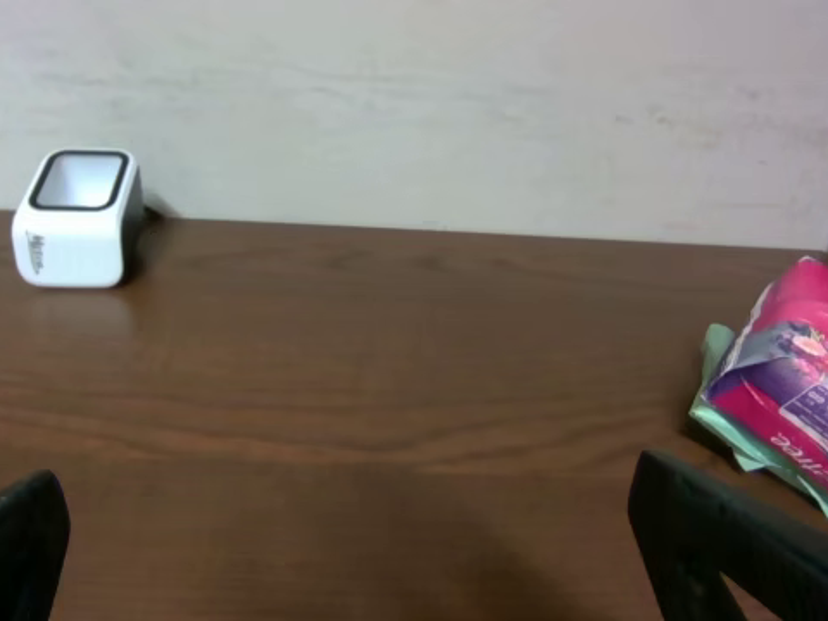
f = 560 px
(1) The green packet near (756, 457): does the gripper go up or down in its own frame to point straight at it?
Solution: Down
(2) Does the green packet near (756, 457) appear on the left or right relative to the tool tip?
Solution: Right
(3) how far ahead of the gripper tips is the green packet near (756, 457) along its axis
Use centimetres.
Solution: About 18.3 centimetres
